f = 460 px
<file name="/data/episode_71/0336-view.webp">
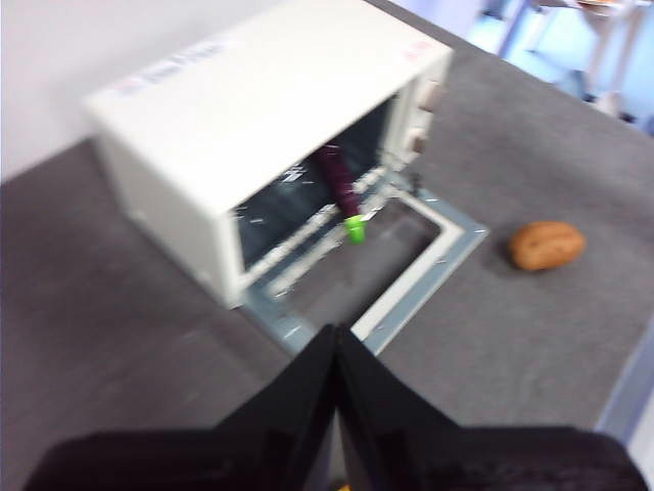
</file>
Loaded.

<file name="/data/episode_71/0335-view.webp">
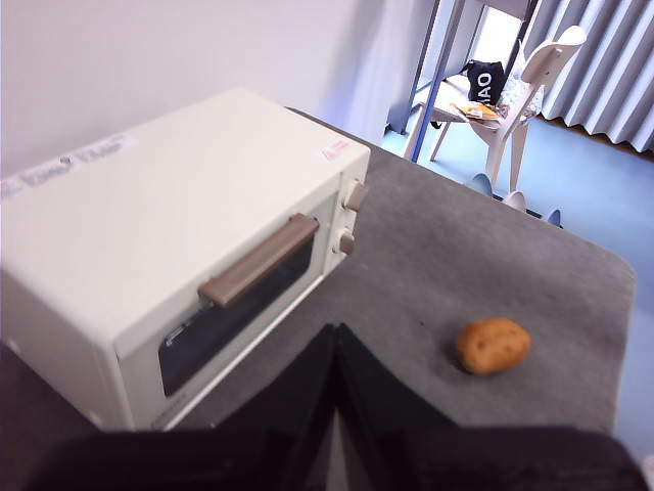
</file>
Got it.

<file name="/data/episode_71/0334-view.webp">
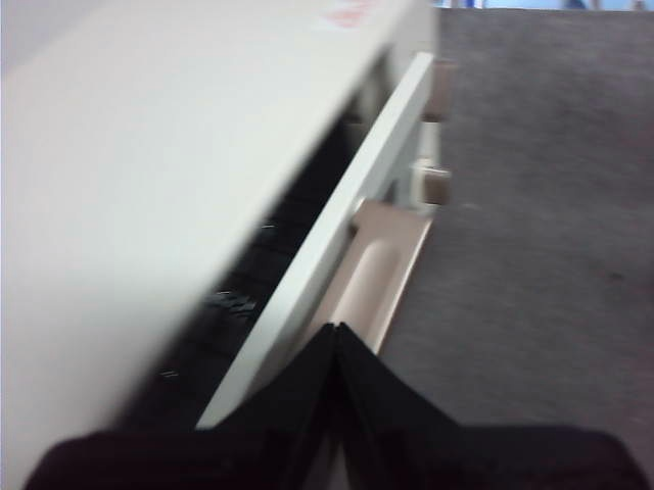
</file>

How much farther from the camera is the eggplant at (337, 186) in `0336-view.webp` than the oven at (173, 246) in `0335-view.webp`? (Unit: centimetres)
16.6 cm.
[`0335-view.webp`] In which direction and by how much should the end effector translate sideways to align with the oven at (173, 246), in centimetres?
Left 13.1 cm.
